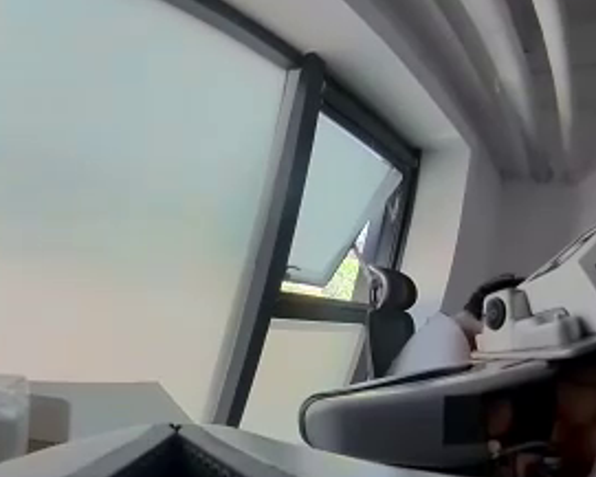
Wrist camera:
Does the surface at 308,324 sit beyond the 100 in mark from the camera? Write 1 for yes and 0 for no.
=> 0
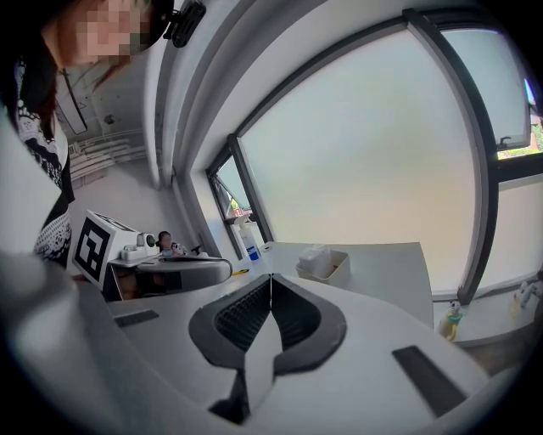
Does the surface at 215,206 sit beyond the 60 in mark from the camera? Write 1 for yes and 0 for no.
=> 1
